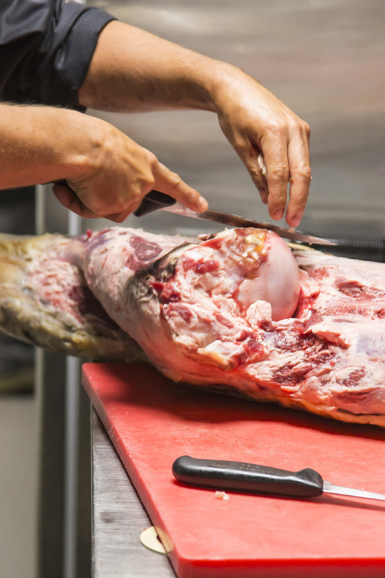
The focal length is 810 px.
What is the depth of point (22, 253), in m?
1.04
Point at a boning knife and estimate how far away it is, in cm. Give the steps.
Location: (220, 217)
Opposite edges: (143, 200), (333, 244)
Size in the image = √((333 − 143)² + (244 − 200)²) = 195 px
Physical size ≈ 20.7 cm
Depth = focal length × physical size ÷ size in the image = 810 × 20.7 ÷ 195 = 86.0 cm
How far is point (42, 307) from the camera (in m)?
1.00
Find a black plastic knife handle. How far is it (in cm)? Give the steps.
Location: (247, 477)
Opposite edges: (172, 468), (323, 486)
Size in the image = √((323 − 172)² + (486 − 468)²) = 152 px
Physical size ≈ 11.8 cm
Depth = focal length × physical size ÷ size in the image = 810 × 11.8 ÷ 152 = 62.9 cm
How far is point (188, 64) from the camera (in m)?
0.98
